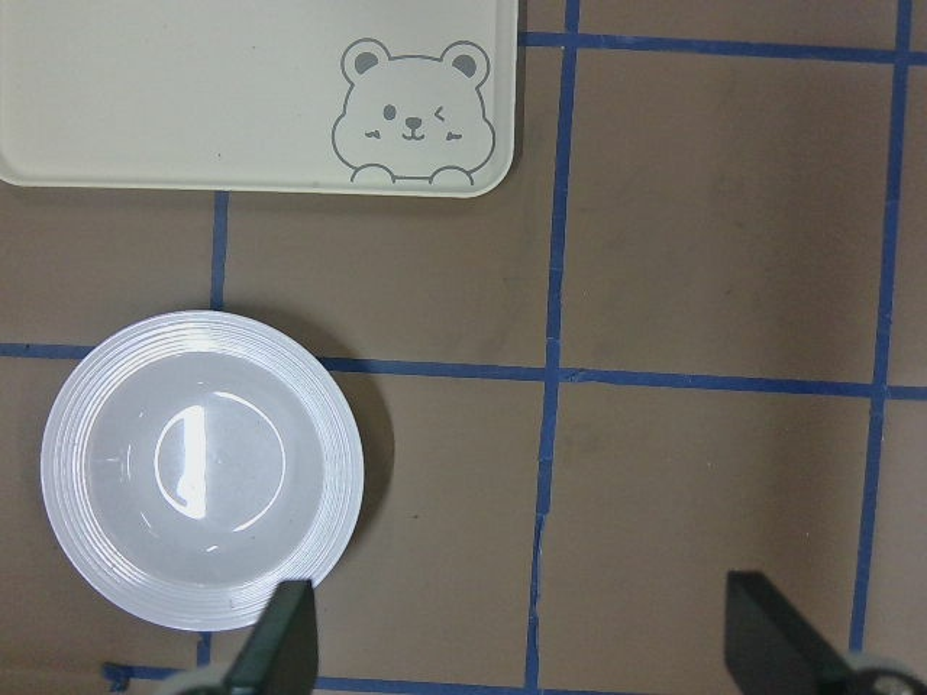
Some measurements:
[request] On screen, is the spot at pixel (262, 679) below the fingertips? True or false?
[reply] True.
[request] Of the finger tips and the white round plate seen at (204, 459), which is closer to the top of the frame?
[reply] The white round plate seen at (204, 459).
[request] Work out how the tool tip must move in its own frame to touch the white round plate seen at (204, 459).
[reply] Left by 20.2 centimeters, down by 5.9 centimeters and forward by 32.2 centimeters.
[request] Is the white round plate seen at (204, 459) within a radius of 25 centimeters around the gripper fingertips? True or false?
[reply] False.
